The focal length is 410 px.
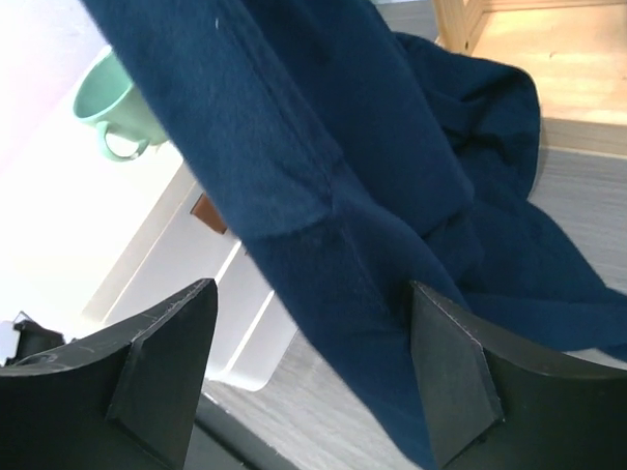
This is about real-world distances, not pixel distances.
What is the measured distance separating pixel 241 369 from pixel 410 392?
31.5cm

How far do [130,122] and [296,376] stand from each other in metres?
0.31

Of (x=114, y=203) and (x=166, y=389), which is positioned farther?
(x=114, y=203)

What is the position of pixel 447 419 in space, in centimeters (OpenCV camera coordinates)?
(3.3, 4.6, 10.0)

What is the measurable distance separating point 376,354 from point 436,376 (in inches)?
1.56

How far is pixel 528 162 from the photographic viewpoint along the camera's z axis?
0.41m

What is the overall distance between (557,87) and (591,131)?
104 mm

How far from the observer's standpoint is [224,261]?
374mm

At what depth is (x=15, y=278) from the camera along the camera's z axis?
0.33 metres

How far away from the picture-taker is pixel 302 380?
45.6 cm

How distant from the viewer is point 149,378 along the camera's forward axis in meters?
0.09

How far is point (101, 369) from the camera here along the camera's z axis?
0.07 metres

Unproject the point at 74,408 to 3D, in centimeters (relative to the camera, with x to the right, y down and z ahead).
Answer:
(-3.7, 2.7, 6.3)

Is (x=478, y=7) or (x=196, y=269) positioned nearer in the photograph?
(x=196, y=269)

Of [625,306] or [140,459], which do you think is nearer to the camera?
[140,459]

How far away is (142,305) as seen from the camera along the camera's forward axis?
32.2 centimetres

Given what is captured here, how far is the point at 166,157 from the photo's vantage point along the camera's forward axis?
0.33 m

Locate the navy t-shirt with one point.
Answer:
(323,167)
